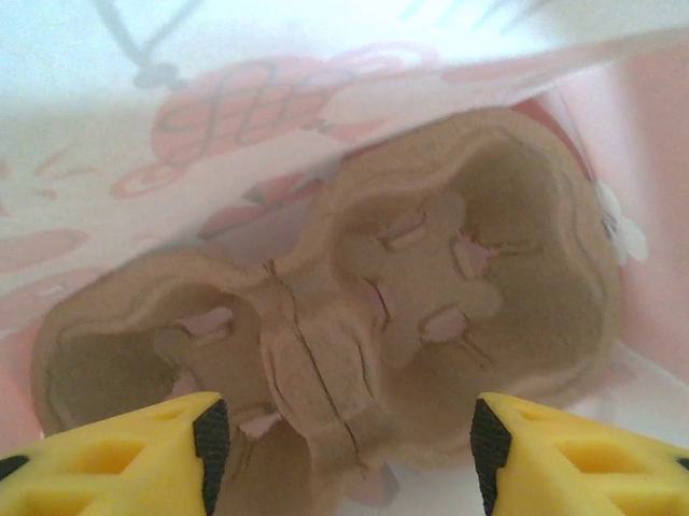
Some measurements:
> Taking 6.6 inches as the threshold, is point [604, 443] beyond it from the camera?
Nope.
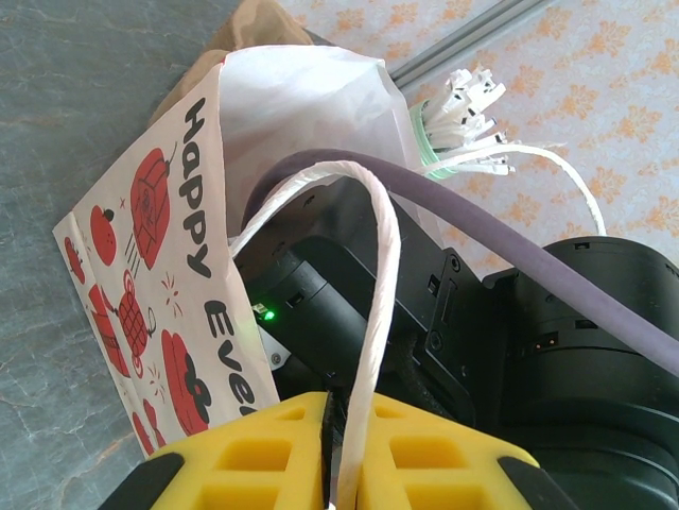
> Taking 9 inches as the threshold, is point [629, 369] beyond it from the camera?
Nope.
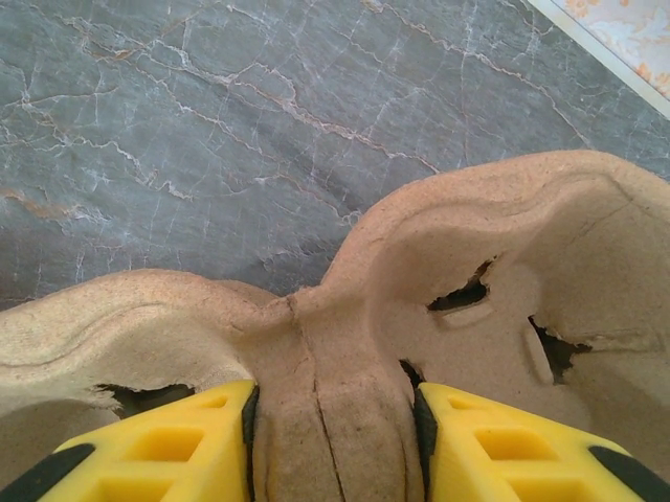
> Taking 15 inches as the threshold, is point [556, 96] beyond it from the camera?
Nope.
